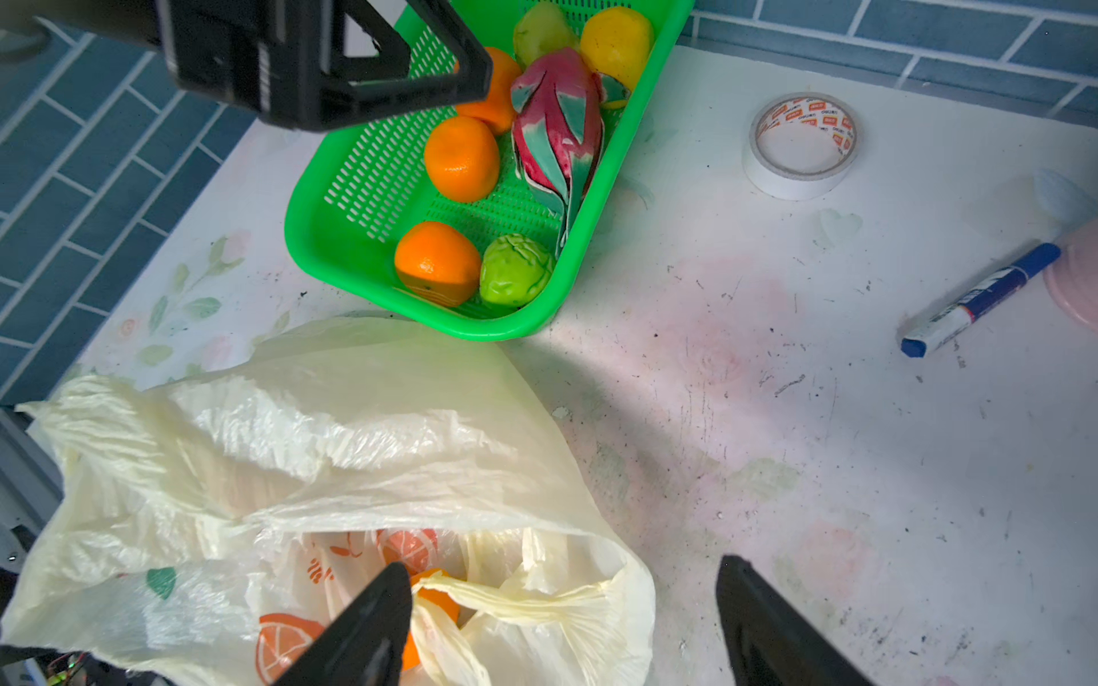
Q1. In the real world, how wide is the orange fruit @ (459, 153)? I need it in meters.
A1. 0.072 meters

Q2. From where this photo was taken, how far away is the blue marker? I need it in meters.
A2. 0.290 meters

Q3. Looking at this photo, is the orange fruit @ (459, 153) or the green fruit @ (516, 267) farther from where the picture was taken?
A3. the orange fruit

